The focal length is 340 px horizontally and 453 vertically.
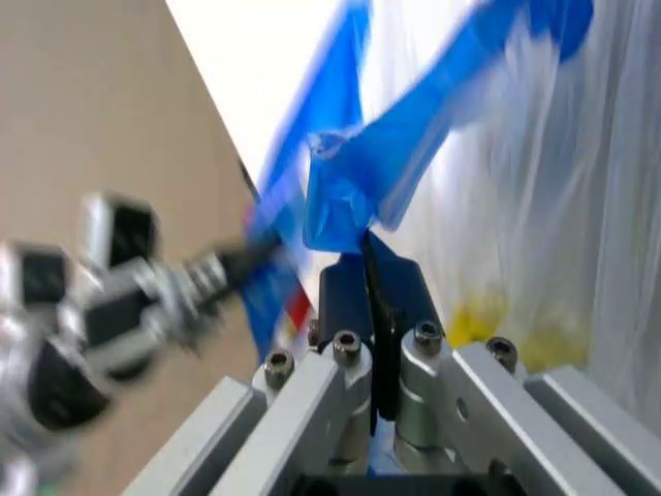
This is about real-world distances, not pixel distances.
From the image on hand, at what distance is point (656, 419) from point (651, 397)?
0.011 metres

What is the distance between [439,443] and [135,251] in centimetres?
23.6

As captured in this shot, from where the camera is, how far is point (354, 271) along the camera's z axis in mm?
121

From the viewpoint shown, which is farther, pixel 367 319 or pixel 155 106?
pixel 155 106

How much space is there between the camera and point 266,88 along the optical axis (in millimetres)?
560

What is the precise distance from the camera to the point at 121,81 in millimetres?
1717

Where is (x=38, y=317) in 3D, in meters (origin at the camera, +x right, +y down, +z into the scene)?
(-0.231, 0.040, 0.267)

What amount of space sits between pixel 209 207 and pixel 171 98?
1.573 ft

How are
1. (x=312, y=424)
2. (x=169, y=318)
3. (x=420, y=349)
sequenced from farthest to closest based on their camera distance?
(x=169, y=318) → (x=420, y=349) → (x=312, y=424)

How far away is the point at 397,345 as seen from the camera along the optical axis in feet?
0.312

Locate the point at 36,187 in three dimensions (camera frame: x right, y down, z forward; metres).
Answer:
(-1.419, -0.232, 1.625)

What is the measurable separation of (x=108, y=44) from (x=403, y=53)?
190.8 centimetres

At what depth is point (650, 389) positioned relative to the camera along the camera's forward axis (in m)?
0.158

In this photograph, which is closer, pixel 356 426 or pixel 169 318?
pixel 356 426

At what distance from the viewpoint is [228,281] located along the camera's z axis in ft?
0.643

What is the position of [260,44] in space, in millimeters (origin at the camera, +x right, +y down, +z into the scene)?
(-101, -237, 514)

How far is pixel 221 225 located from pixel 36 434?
1.814 meters

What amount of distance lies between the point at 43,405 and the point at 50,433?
0.021m

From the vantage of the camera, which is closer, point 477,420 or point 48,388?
point 477,420

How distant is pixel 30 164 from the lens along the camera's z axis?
1.607 meters

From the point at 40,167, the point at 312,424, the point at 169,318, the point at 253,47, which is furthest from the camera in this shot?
the point at 40,167

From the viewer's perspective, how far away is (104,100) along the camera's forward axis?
1.698m

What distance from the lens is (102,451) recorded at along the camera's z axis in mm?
1479
